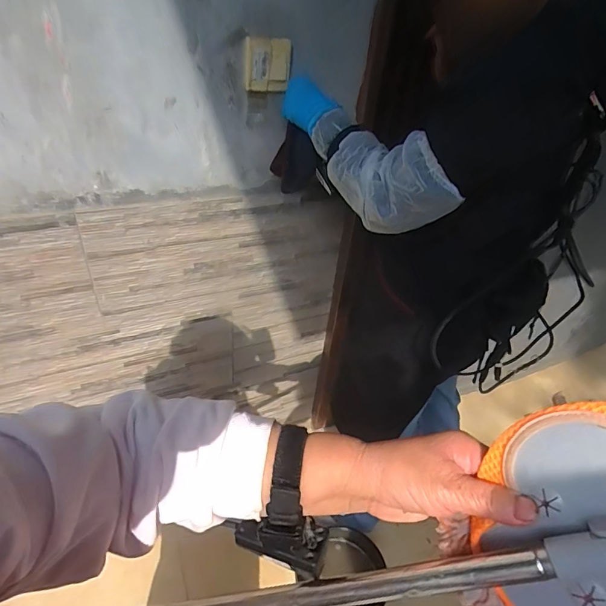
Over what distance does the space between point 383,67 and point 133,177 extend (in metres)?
0.52

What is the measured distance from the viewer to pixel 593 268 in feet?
4.33

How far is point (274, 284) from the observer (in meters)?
1.00

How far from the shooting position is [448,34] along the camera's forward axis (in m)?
0.70

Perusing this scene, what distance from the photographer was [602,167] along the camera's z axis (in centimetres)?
106.9

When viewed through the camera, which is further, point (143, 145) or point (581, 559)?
point (143, 145)

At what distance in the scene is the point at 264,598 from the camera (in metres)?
0.32

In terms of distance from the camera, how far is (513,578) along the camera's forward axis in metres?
0.24

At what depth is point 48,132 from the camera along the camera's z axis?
0.66m

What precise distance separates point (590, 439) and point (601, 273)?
1.40 m

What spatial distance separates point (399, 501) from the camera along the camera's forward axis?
0.27 metres

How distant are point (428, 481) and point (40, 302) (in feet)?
2.65

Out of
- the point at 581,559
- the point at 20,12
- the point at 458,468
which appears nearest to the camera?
the point at 581,559

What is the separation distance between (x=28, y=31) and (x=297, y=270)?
0.64 m

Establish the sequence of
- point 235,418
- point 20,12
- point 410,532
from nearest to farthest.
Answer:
1. point 235,418
2. point 20,12
3. point 410,532

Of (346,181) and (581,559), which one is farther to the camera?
(346,181)

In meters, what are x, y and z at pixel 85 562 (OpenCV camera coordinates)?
(-0.144, 0.172, 0.271)

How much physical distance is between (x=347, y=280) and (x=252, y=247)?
0.923 ft

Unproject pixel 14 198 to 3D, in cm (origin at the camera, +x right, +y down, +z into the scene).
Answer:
(-49.7, -17.9, 70.7)

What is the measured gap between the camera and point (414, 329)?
71.5 cm

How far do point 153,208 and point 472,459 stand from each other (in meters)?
0.71

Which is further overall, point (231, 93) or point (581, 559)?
point (231, 93)

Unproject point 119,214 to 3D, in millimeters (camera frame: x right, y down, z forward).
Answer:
(-342, -164, 762)
